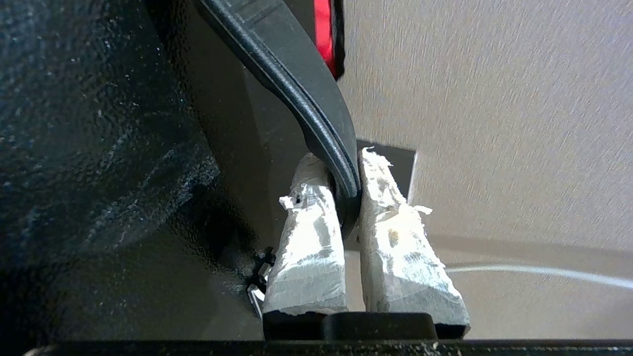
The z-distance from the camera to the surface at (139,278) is 0.09 metres.
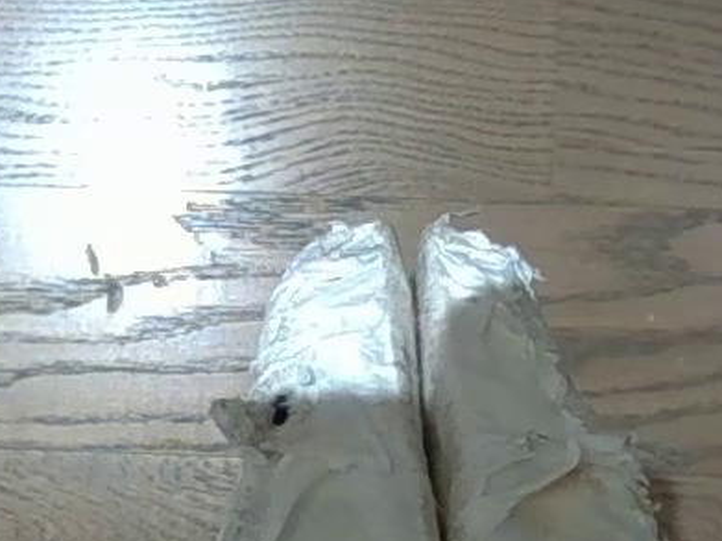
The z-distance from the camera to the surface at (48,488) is 0.57 metres.
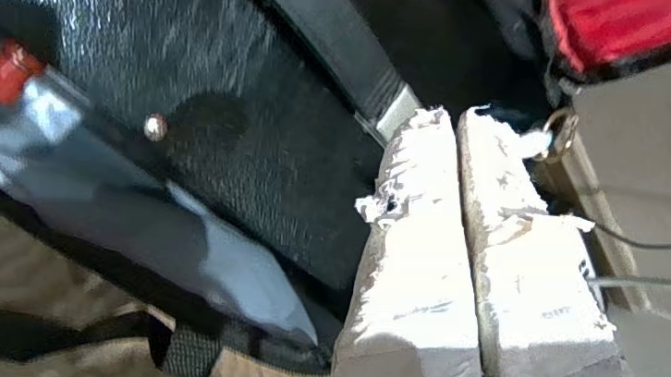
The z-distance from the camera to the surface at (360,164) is 0.31 metres.
